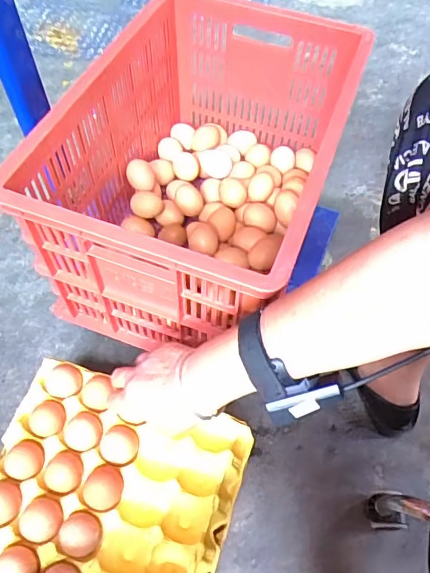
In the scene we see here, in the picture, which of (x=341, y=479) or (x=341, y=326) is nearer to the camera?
(x=341, y=326)

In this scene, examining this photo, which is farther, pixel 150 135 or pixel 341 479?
pixel 150 135

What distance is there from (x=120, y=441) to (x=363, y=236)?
23.51 inches

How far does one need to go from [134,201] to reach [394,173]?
409 millimetres

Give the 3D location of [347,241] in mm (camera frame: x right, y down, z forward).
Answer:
(252, -85, 884)

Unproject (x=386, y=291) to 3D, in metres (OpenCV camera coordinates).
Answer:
(0.119, 0.004, 0.323)

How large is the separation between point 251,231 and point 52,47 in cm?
93.9

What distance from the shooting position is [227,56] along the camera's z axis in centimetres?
77.3

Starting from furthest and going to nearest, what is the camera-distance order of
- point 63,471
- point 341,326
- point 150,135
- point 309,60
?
1. point 150,135
2. point 309,60
3. point 63,471
4. point 341,326

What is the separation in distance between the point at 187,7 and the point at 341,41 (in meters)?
0.244

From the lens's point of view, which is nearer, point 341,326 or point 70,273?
point 341,326

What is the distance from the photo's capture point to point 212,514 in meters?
0.521

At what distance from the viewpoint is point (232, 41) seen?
0.739 meters

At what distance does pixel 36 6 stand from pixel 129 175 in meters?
0.982

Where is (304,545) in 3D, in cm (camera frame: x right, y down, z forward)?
(12.1, 35.2, 63.2)

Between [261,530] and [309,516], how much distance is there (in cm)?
7.0

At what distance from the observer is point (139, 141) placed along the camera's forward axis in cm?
77.0

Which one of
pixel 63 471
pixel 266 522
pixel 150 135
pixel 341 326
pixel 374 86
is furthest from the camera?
pixel 374 86

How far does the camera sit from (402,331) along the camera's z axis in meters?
0.334

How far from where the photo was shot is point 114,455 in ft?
1.801

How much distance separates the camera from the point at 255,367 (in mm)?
379

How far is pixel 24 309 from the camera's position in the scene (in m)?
0.816

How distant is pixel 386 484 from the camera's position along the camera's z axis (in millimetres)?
677
